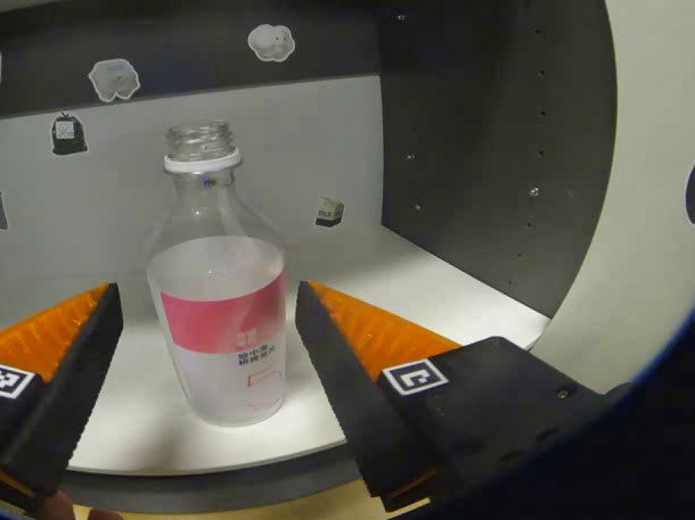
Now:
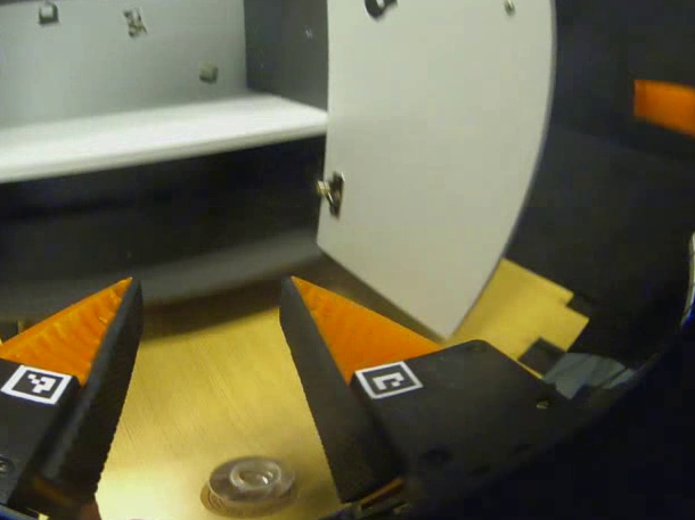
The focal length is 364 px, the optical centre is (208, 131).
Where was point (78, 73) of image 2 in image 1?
[125, 225]
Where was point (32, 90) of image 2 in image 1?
[57, 248]
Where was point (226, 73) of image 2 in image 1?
[354, 212]
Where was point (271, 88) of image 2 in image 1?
[430, 243]
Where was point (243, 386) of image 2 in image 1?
out of view
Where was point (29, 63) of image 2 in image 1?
[47, 209]
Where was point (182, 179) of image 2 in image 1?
hidden
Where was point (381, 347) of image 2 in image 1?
on the gripper
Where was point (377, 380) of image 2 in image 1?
on the gripper
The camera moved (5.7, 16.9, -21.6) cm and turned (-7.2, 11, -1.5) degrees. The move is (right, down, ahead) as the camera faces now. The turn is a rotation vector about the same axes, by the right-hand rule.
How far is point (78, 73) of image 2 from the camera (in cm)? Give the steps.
Match in image 1: (125, 225)
Lens distortion: too large to triangulate
Estimated depth ~ 55.8 cm
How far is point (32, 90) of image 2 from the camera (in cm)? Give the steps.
Match in image 1: (57, 248)
Lens distortion: too large to triangulate
Estimated depth ~ 54.2 cm
